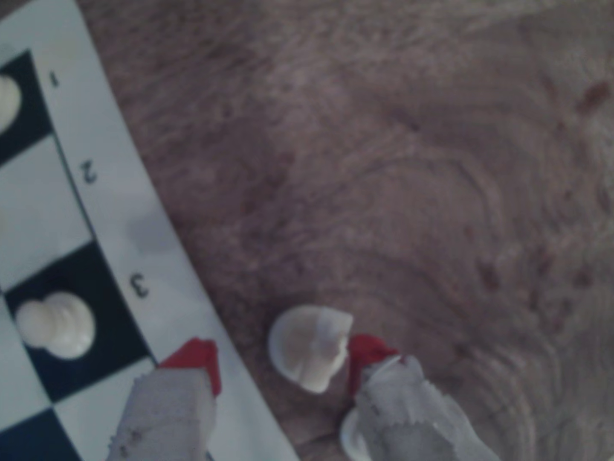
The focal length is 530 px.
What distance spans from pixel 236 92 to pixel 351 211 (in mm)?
50

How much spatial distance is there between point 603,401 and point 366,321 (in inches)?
3.91

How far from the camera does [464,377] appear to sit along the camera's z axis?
0.150m

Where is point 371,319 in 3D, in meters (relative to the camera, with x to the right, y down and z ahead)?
(0.018, 0.026, 0.149)

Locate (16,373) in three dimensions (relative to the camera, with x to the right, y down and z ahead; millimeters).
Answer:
(-89, 43, 133)

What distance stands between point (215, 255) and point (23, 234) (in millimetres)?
62

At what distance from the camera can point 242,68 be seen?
157 mm

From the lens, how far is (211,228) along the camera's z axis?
0.148 m

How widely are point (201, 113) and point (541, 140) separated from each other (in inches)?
4.55

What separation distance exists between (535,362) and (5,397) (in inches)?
6.73

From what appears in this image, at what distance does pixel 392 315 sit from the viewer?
150 mm

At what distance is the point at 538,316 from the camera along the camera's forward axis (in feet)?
0.512

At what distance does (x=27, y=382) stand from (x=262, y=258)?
0.083 metres

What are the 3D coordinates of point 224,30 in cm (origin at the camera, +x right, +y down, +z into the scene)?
(-2.6, -6.5, 15.9)

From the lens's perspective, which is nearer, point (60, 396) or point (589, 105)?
point (60, 396)

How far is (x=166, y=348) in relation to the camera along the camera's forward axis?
5.55 inches

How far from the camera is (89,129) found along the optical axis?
0.485 ft

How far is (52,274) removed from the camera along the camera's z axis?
0.459ft

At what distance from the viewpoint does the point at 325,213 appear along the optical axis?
0.502ft
